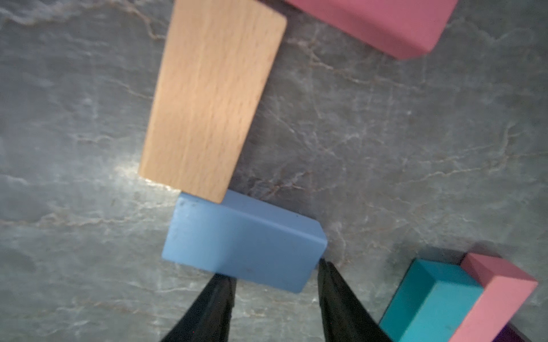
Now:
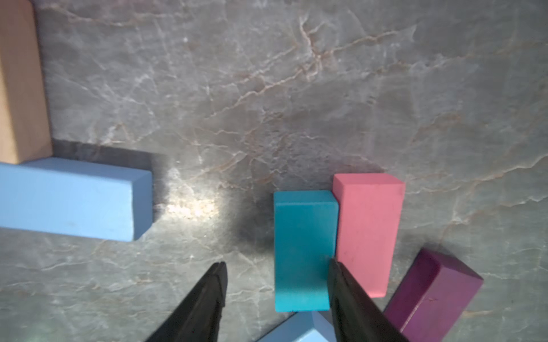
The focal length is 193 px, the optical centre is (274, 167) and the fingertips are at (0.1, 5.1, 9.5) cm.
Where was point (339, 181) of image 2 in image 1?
[484, 266]
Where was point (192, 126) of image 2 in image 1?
[374, 189]
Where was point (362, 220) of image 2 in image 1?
[493, 304]
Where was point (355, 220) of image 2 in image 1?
[489, 303]
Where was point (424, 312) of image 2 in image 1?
out of view
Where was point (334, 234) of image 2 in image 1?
[468, 311]
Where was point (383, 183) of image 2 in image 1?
[523, 278]
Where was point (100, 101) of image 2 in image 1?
[301, 146]
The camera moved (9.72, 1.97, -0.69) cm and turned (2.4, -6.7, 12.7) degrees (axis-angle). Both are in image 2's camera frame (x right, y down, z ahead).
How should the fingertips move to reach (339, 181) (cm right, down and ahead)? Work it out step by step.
Same point in image 1: (484, 266)
Lens distortion: small
Without the rotation = (484, 266) rotated by (-2.4, 6.7, -12.7) degrees = (568, 233)
Disparity in x = 568 - 339 = 229 px
Pixels from centre = 568 - 274 = 294 px
Depth = (focal length * move right - pixels from centre * move ahead) / disparity = (193 * 9.72 - 294 * (-0.69)) / 229 = (1875.96 - (-202.86)) / 229 = 2078.82 / 229 = 9.1 cm
Right of the camera = (x - centre x) * depth / focal length = (339 - 274) * 9.1 / 193 = 3.1 cm
Down from the camera = (y - centre y) * depth / focal length = (181 - 167) * 9.1 / 193 = 0.7 cm
Offset = (right, down, depth) - fingertips = (3.1, 0.7, 9.1) - (0.1, 5.1, 9.5) = (3.0, -4.4, -0.4) cm
If I closed now, would that point be between the fingertips? no
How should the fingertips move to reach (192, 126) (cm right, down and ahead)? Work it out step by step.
Same point in image 1: (374, 189)
Lens distortion: small
Without the rotation = (374, 189) rotated by (-2.4, 6.7, -12.7) degrees = (408, 172)
Disparity in x = 408 - 192 = 216 px
Pixels from centre = 408 - 274 = 134 px
Depth = (focal length * move right - pixels from centre * move ahead) / disparity = (193 * 9.72 - 134 * (-0.69)) / 216 = (1875.96 - (-92.46)) / 216 = 1968.42 / 216 = 9.1 cm
Right of the camera = (x - centre x) * depth / focal length = (192 - 274) * 9.1 / 193 = -3.9 cm
Down from the camera = (y - centre y) * depth / focal length = (126 - 167) * 9.1 / 193 = -1.9 cm
Offset = (right, down, depth) - fingertips = (-3.9, -1.9, 9.1) - (0.1, 5.1, 9.5) = (-4.0, -7.0, -0.4) cm
If I closed now, would that point be between the fingertips? no
